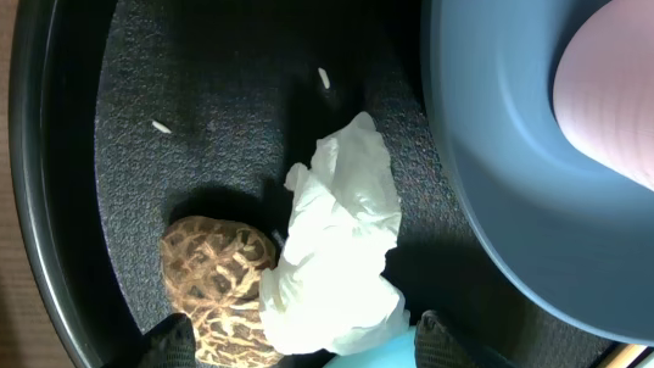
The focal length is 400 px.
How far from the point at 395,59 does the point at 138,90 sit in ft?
0.28

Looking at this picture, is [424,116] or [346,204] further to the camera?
[424,116]

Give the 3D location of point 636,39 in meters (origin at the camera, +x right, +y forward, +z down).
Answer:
(0.083, 0.111, -0.039)

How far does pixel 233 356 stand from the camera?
0.450 ft

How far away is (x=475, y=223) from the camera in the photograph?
0.339ft

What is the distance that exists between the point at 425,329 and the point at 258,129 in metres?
0.08

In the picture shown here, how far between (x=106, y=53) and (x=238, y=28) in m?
0.04

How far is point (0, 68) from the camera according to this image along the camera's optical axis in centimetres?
12.0

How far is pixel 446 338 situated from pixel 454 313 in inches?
3.91

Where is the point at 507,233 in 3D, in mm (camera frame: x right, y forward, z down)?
(57, 128, 16)

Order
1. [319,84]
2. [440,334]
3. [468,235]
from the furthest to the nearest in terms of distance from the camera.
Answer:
1. [468,235]
2. [319,84]
3. [440,334]

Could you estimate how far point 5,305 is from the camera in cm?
14.2

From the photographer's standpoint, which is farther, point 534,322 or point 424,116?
point 534,322

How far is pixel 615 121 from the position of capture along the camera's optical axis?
116 millimetres

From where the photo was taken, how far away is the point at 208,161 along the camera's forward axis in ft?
0.44

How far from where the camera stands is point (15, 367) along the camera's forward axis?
0.493 feet

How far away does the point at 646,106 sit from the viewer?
0.341ft

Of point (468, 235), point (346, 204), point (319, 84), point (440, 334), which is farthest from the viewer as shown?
point (468, 235)

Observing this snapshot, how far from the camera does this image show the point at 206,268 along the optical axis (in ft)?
0.41

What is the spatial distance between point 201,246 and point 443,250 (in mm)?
95

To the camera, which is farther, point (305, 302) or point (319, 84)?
point (319, 84)

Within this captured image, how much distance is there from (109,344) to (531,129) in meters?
0.17

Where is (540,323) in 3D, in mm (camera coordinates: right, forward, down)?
(96, 180, 63)
